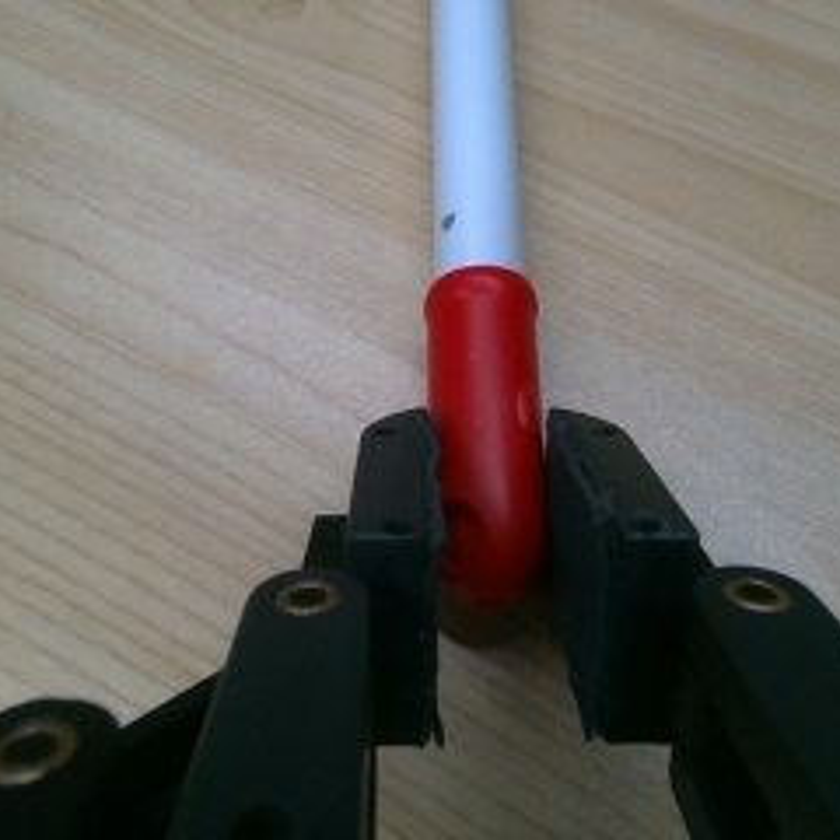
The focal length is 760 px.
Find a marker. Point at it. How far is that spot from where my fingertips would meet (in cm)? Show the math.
Where the fingertips would meet: at (485, 478), depth ≈ 11.2 cm
Marker: at (481, 299), depth ≈ 9.8 cm
Forward = object depth - fingertip depth = 9.8 - 11.2 = -1.4 cm
Right of the fingertips ≈ -0.2 cm
Down from the fingertips ≈ -2.4 cm
Total distance = sqrt(forward^2 + right^2 + down^2) = sqrt((-1.4)^2 + (-0.2)^2 + (-2.4)^2) = 2.8 cm
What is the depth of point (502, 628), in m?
0.095
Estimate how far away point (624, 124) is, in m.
0.144
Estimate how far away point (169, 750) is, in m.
0.064
